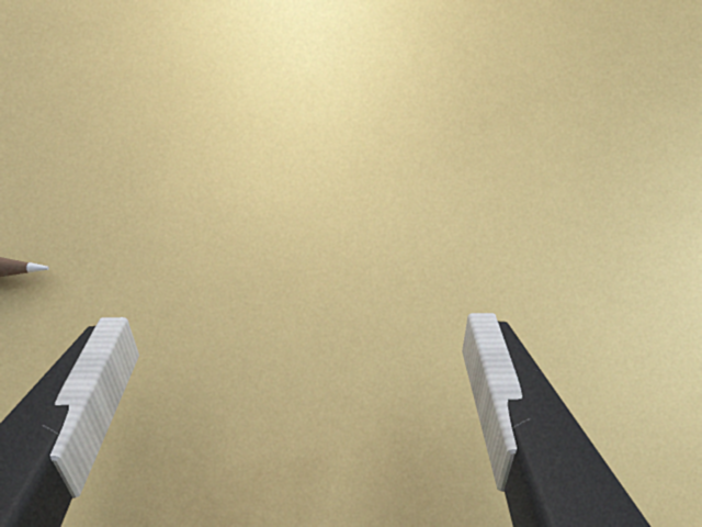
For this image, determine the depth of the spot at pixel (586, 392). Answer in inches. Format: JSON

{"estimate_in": 5.5}

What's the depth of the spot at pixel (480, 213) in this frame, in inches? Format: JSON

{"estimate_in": 6.6}

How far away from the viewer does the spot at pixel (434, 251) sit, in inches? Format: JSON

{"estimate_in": 6.3}

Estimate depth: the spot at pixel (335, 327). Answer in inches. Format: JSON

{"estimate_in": 5.8}

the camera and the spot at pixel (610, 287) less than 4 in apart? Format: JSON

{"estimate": false}

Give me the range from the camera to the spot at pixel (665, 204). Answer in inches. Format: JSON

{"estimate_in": 6.8}

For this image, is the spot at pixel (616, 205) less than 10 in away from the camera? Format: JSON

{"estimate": true}

